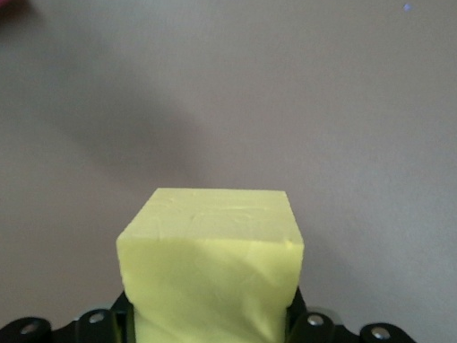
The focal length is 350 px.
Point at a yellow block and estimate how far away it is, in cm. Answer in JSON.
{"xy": [211, 257], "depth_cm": 12.1}
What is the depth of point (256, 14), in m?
0.299
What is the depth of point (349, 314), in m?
0.340
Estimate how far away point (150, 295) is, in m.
0.126
